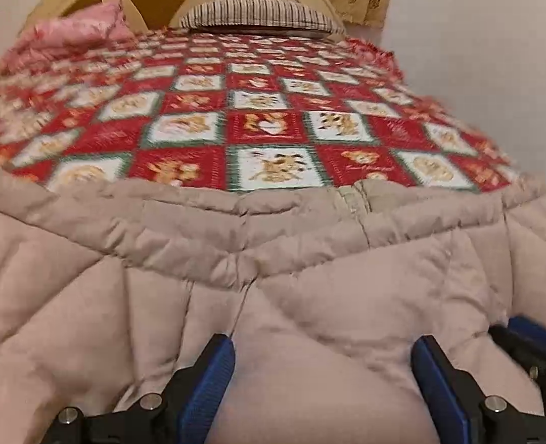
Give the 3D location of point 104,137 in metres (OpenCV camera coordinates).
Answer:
(-0.187, -0.096, 0.300)

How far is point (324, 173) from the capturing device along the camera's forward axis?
10.57 inches

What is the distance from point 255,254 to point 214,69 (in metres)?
0.510

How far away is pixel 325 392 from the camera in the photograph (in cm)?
8.7

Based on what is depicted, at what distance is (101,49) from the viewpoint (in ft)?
2.790

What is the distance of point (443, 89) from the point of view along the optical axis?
1492 millimetres

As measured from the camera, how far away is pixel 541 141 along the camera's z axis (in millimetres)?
959

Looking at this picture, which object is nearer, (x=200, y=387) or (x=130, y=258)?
(x=200, y=387)

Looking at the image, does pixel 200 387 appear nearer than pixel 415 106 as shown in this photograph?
Yes

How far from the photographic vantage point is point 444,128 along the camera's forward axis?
0.444m

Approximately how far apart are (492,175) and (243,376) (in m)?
0.401

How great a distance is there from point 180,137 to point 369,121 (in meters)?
0.247

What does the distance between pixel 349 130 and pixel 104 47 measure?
1056 mm

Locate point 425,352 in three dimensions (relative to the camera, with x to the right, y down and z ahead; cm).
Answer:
(5.1, 4.4, 9.0)

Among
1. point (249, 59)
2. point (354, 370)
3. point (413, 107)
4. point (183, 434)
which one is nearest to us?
point (183, 434)

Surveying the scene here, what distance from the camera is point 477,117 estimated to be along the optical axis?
1299 millimetres

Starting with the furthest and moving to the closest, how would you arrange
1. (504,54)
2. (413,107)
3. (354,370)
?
(504,54), (413,107), (354,370)

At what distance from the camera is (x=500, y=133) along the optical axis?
1.178 metres

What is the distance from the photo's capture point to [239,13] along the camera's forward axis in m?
0.970

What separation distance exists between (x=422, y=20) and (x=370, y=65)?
1.023 meters

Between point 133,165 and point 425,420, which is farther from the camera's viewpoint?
point 133,165

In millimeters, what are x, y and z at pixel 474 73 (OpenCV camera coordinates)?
(1013, -832, 1259)

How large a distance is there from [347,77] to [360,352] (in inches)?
24.71
